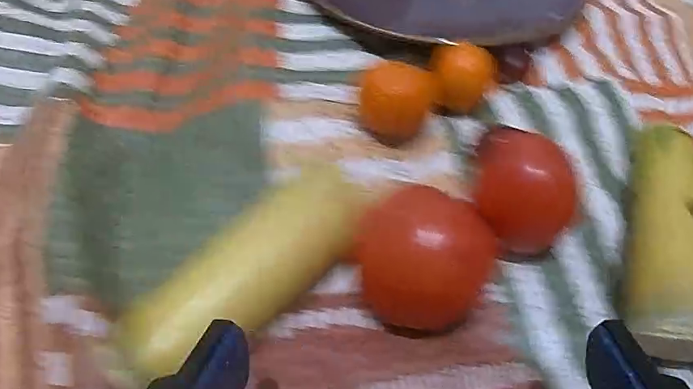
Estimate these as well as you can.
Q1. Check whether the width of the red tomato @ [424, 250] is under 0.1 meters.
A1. yes

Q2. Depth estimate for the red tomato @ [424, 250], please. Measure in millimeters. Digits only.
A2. 157

